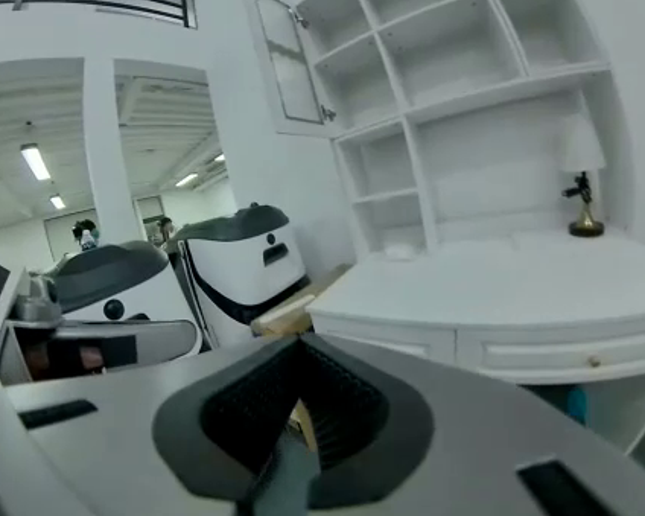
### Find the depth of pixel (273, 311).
875 mm.

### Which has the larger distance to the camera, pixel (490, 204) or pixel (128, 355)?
Pixel (490, 204).

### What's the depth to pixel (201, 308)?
1027 mm.

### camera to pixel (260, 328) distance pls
772 mm.

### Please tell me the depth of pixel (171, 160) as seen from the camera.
3801 mm.

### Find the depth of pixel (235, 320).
952 mm.

